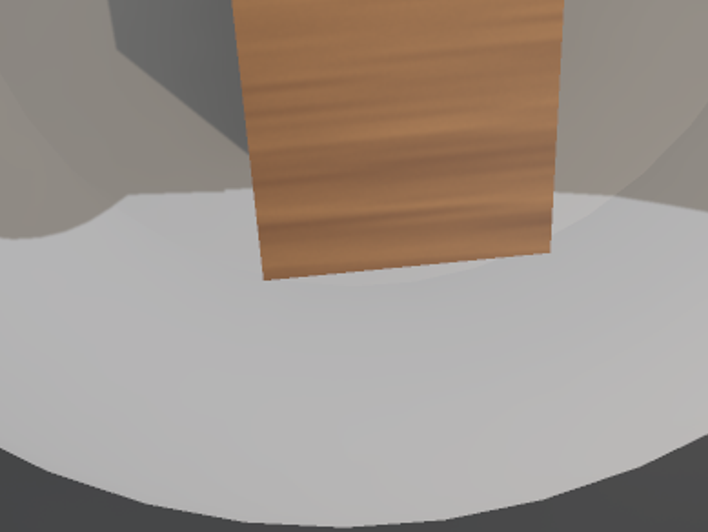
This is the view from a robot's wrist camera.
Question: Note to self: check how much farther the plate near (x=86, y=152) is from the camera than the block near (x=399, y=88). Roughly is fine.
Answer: 5 centimeters.

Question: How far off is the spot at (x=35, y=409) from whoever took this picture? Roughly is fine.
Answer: 20 centimeters.

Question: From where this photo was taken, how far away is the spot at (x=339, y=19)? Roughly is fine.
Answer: 13 centimeters.

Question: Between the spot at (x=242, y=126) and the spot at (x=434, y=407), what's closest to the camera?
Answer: The spot at (x=242, y=126).

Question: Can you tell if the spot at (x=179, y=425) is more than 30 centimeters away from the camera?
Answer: No.

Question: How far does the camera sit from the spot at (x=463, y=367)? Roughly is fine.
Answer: 21 centimeters.

